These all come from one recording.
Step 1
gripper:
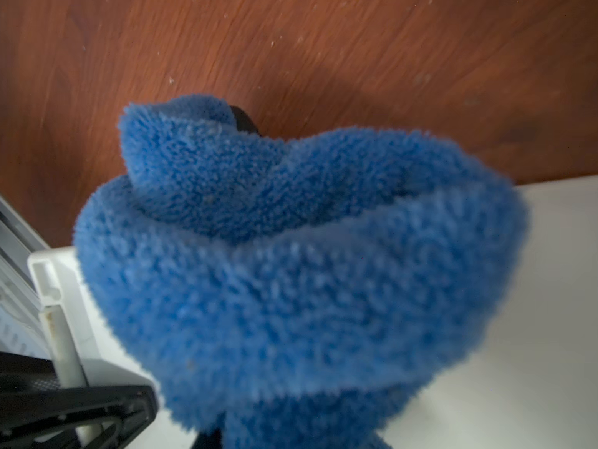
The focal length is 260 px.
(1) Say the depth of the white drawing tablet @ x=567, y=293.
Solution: 99 millimetres
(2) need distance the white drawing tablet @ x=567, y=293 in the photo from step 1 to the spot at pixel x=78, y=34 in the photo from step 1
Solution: 231 millimetres
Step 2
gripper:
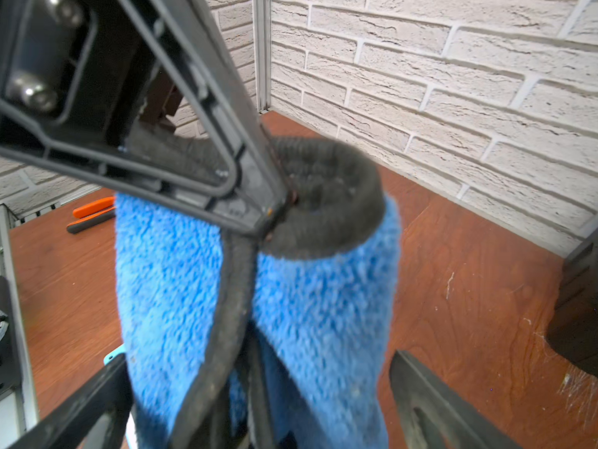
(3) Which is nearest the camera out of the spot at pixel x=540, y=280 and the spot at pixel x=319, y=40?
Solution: The spot at pixel x=540, y=280
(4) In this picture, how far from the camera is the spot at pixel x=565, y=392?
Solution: 350 millimetres
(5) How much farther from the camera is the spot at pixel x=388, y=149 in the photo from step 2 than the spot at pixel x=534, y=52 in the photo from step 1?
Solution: 513 millimetres
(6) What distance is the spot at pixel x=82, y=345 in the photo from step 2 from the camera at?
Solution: 316 millimetres
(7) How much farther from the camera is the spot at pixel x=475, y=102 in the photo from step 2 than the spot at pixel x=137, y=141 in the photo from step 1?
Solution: 394 millimetres
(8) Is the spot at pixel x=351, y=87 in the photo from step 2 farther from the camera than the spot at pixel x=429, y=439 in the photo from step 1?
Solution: Yes
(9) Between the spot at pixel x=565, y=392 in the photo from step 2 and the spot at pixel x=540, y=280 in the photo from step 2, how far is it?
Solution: 157 millimetres
